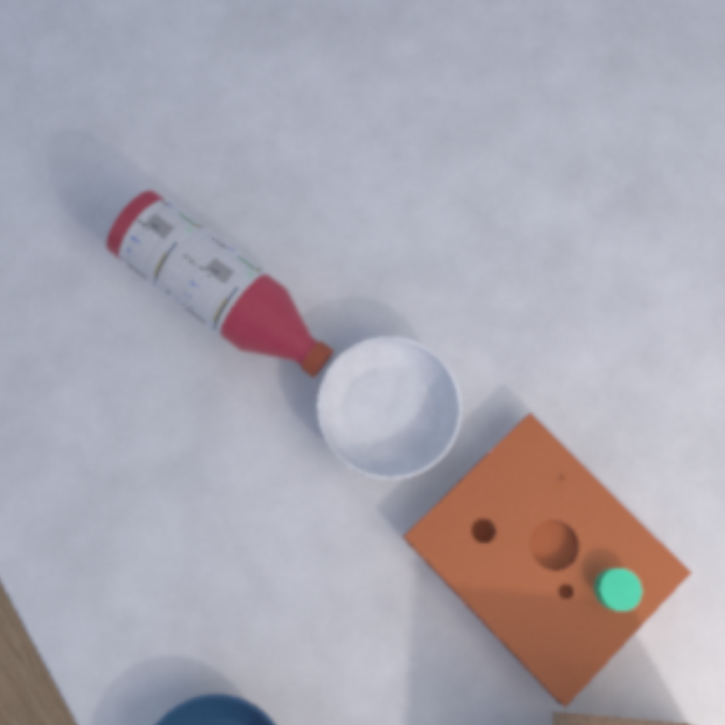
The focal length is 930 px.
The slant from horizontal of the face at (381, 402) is 0°.
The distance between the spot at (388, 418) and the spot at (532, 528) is 5.9 in.
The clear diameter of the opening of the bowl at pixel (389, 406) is 4.5 in.
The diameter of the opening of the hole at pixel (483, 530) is 0.8 in.
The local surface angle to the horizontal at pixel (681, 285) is 0°.
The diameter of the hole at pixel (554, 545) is 1.6 in.
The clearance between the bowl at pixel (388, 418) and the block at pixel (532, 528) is 0.9 in.
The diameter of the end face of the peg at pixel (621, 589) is 1.3 in.
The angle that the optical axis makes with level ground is 77°.
